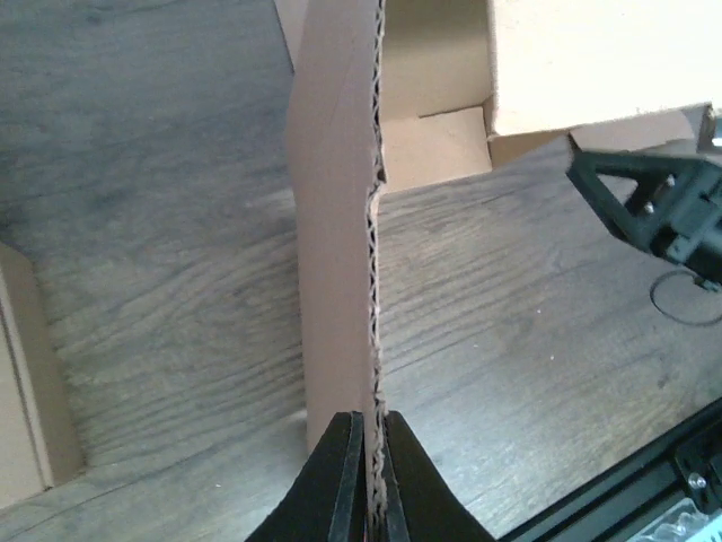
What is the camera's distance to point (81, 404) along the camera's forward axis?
35.5cm

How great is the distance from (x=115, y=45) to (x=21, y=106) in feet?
0.34

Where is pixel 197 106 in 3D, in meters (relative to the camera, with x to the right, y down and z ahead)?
(-0.166, -0.167, 0.436)

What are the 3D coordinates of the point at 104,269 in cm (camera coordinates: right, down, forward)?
(-22.8, -0.5, 38.2)

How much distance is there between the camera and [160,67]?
1.433ft

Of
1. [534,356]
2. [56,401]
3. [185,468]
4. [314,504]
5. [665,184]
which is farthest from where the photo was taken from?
[534,356]

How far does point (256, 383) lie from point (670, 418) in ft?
1.43

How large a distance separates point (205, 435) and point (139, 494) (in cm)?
6.5

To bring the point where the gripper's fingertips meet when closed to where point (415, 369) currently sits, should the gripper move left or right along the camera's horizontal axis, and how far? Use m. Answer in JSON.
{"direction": "right", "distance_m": 0.047}

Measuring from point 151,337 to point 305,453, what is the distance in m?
0.17

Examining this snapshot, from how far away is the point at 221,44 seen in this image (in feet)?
1.50

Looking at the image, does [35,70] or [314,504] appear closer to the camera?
[314,504]

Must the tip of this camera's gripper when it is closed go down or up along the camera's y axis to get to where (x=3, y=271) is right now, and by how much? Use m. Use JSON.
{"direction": "up", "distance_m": 0.037}

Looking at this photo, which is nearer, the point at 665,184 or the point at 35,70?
the point at 665,184

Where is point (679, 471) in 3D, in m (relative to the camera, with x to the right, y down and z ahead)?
(0.322, 0.202, 0.449)

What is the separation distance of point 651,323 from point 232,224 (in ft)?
1.52

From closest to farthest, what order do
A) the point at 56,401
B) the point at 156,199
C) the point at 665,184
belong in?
the point at 665,184, the point at 56,401, the point at 156,199

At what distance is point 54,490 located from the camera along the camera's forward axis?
13.30 inches

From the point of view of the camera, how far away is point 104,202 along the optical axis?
0.40m

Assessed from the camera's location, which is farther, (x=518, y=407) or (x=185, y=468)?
(x=518, y=407)

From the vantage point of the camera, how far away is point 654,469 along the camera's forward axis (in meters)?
0.45

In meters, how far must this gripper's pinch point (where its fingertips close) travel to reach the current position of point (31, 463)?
0.30

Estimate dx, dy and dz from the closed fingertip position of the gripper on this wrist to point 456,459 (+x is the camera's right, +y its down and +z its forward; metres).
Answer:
(0.084, 0.137, 0.316)

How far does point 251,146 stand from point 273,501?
328mm

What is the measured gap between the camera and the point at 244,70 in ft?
1.50

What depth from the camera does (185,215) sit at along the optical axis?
0.41 m

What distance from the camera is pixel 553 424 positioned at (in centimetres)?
44.0
